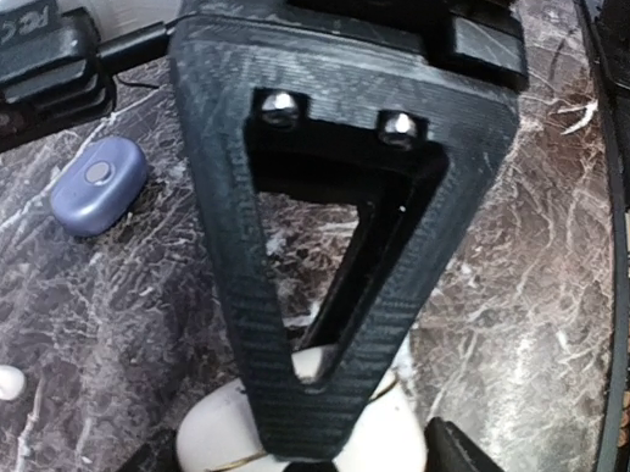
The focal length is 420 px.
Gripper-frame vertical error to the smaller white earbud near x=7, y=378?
1.7 inches down.

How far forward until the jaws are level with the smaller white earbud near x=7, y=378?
2.0 inches forward.

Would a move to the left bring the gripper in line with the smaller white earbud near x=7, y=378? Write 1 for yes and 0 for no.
1

